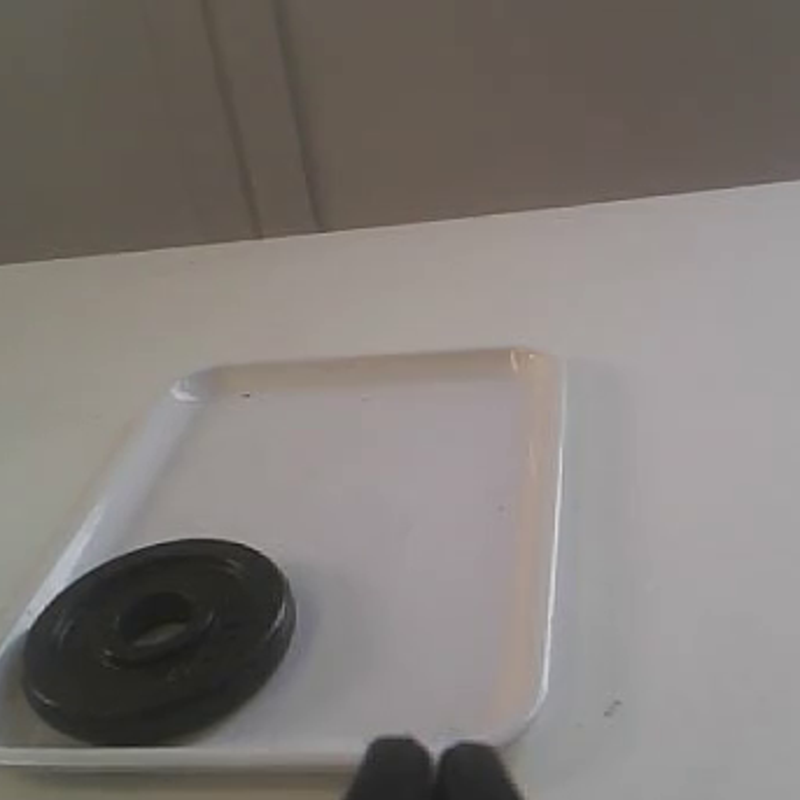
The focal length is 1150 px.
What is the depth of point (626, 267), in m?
0.61
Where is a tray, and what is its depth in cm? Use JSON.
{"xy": [390, 467], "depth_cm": 48.3}
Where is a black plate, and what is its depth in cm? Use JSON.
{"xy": [225, 619], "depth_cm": 39.9}
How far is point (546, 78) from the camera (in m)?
0.75
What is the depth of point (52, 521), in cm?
49.1
